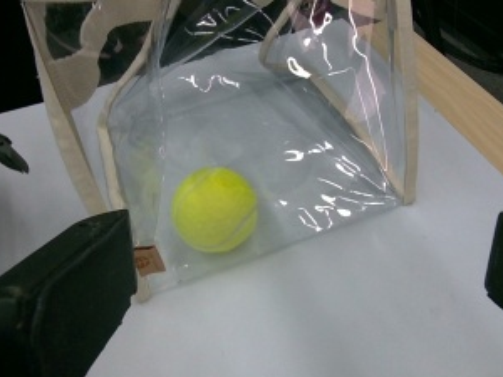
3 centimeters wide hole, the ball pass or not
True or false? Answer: false
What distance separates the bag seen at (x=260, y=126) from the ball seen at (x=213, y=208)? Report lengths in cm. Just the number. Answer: 15.7
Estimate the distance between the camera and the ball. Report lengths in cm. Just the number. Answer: 25.8
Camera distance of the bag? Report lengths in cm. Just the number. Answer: 38.7
